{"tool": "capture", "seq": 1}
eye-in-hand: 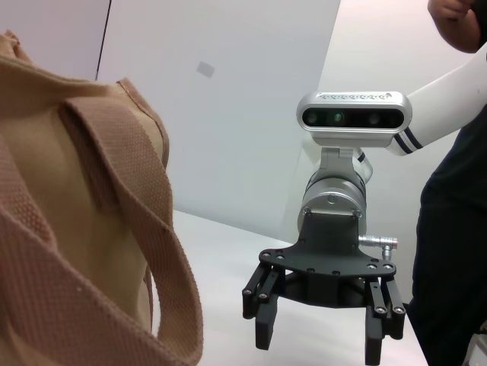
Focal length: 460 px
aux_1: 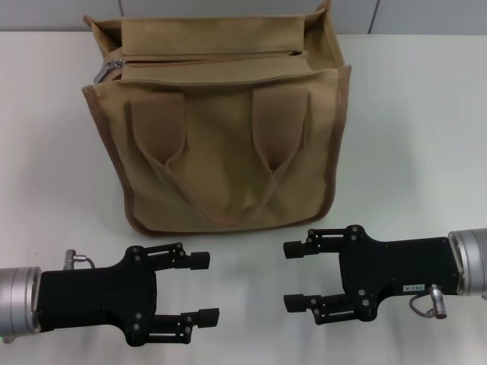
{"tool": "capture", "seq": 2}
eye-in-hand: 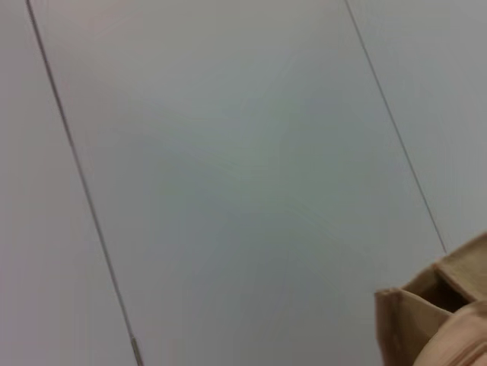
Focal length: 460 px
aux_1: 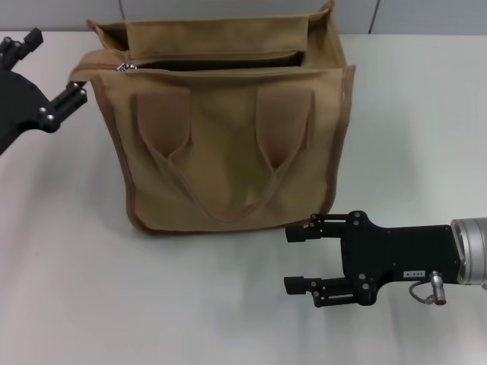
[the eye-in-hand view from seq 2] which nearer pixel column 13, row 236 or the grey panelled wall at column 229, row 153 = Pixel column 13, row 236
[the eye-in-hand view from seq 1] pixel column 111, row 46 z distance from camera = 91.8 centimetres
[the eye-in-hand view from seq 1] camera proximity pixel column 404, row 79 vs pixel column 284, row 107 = Pixel column 284, row 107
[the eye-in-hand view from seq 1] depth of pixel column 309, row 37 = 90.5 centimetres
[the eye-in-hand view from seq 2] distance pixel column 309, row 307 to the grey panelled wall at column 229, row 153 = 17.7 centimetres
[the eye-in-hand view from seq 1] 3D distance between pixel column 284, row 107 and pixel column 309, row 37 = 14.0 centimetres
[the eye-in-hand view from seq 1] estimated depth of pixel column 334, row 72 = 174.6 centimetres
